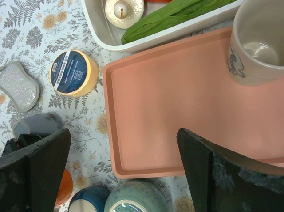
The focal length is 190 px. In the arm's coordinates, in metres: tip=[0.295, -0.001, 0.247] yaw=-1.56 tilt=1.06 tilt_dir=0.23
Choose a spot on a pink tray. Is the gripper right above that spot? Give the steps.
Pink tray: pixel (165, 110)
Where the gripper would land: (167, 134)
Error right in the picture ~ -0.002 m
Error up in the picture ~ 0.043 m
Picture right, in the arm's axes = (cos(yaw), sin(yaw)) = (cos(-1.56), sin(-1.56)) = (0.011, -1.000)
Picture up, in the arm's axes = (-sin(yaw), cos(yaw)) = (1.000, 0.011)
Move = error right * picture right + error up * picture up = -0.002 * (0.011, -1.000) + 0.043 * (1.000, 0.011) = (0.043, 0.002) m
New position = tip + move = (0.295, -0.001) + (0.043, 0.002) = (0.338, 0.001) m
Length of the move = sqrt(0.043**2 + 0.002**2) = 0.043 m
Lined up (within 0.02 m)? 0.043 >= 0.02, so no
